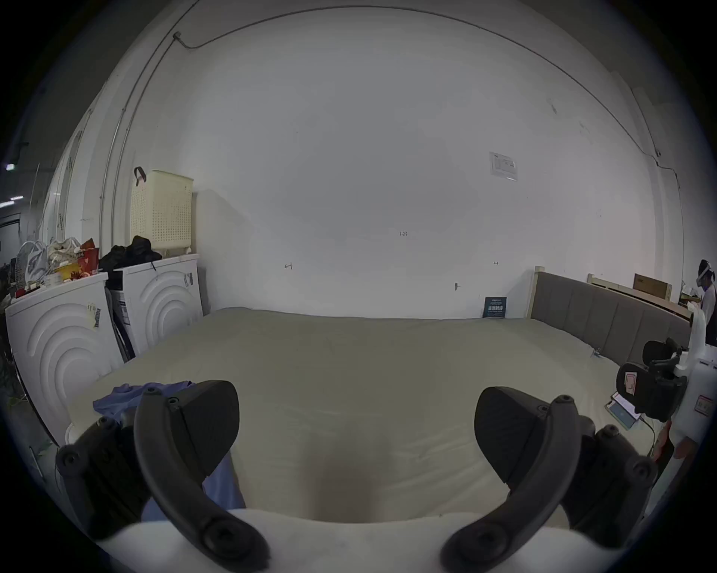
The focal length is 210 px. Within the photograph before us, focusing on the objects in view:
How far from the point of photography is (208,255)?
3.786ft

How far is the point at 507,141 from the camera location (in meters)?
0.946

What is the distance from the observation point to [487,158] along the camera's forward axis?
98.9cm

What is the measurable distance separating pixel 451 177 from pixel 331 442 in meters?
1.305

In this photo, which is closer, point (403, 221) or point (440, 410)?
point (440, 410)

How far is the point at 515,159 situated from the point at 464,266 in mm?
850

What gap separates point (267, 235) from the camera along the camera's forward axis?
1.124 meters

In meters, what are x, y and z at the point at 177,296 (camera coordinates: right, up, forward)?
(-0.986, -0.048, 0.872)

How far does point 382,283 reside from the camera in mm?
1165

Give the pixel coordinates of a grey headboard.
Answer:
(605, 322)

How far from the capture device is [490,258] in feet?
3.679

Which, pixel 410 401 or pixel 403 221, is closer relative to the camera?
pixel 410 401

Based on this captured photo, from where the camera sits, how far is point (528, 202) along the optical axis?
3.387 ft

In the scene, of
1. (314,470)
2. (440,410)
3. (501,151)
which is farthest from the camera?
(501,151)

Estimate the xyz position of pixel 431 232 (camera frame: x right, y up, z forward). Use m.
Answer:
(0.401, 0.304, 1.103)

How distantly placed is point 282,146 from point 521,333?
1664 millimetres

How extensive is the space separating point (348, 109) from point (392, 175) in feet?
1.649

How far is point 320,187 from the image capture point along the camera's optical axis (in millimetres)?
1062

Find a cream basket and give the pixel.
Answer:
(161,209)

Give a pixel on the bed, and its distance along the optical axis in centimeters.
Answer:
[348,348], 79.6 centimeters
